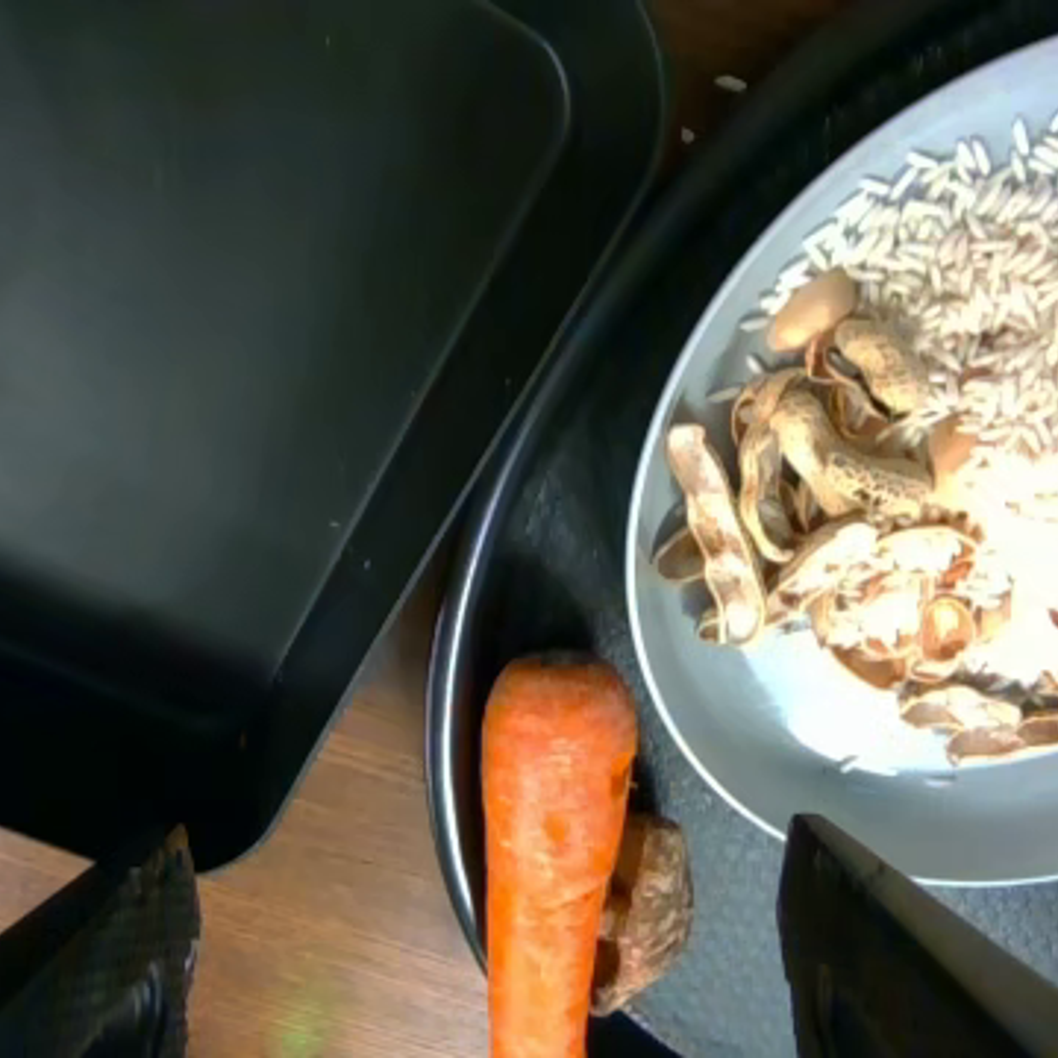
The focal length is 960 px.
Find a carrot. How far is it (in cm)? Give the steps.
Pixel: (562, 718)
Endpoints: (489, 858), (615, 858)
Size in the image = 615 − 489 = 126 px
Actual size ≈ 2.7 cm
Distance = focal length × actual size ÷ size in the image = 960 × 2.7 ÷ 126 = 20.6 cm
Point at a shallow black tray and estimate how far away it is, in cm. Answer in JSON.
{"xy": [66, 292], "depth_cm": 18.5}
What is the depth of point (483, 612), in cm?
20.0
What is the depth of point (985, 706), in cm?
21.9
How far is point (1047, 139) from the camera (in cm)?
17.6
